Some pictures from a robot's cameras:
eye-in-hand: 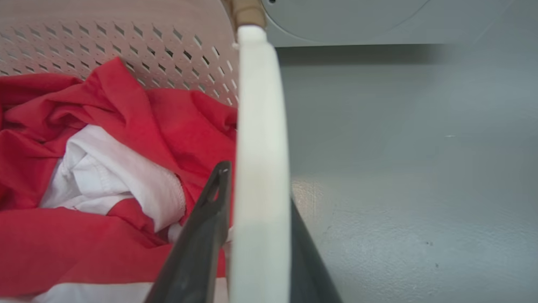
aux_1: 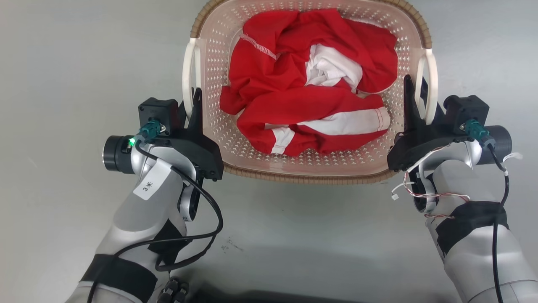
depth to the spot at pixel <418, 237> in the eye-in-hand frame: 18.3 cm
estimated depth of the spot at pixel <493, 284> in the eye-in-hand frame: 16.7 cm
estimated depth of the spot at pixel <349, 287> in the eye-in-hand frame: 17.8 cm
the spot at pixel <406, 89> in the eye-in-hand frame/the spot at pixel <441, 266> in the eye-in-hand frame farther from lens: the spot at pixel <406, 89> in the eye-in-hand frame
